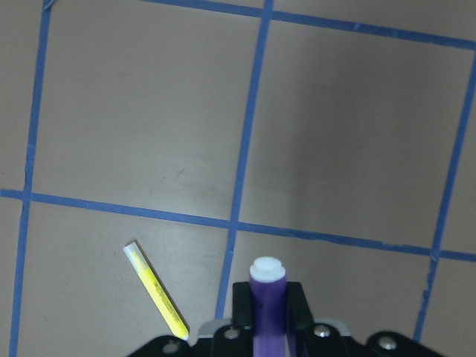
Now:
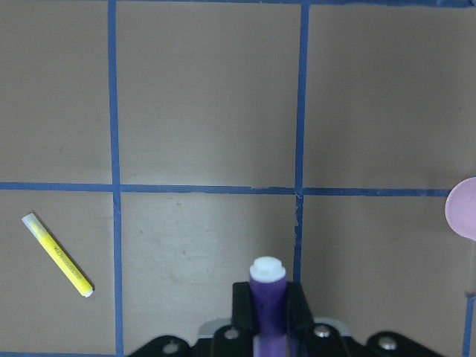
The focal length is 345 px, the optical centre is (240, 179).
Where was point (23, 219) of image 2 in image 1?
[125, 248]
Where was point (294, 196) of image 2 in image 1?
[428, 258]
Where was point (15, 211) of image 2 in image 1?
[117, 238]
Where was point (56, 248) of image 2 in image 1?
[156, 284]
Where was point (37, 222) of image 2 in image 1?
[139, 253]
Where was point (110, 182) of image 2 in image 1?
[227, 218]
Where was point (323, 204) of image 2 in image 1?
[459, 270]
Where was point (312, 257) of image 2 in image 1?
[437, 326]
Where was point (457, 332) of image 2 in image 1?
out of view
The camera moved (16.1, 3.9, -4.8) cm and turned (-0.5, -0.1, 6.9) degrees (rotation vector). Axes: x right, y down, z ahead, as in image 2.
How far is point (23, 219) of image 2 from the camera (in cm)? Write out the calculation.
Match in image 1: (125, 248)
Lens distortion: small
Corrected for the turn = (125, 248) rotated by (0.5, 0.1, -6.9) degrees = (135, 258)
Shift in x = 135 - 23 = 112 px
Pixels from centre = 135 - 240 = -105 px
Depth = (focal length × move right - pixels from centre × move ahead) / shift = (345 × 16.1 - (-105) × (-4.8)) / 112 = (5554.5 - 504) / 112 = 5050.5 / 112 = 45.1 cm
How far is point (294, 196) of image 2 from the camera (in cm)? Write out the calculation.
Match in image 1: (428, 258)
Lens distortion: small
Corrected for the turn = (428, 258) rotated by (0.5, 0.1, -6.9) degrees = (436, 232)
Shift in x = 436 - 294 = 142 px
Pixels from centre = 436 - 240 = 196 px
Depth = (focal length × move right - pixels from centre × move ahead) / shift = (345 × 16.1 - 196 × (-4.8)) / 142 = (5554.5 - (-940.8)) / 142 = 6495.3 / 142 = 45.7 cm
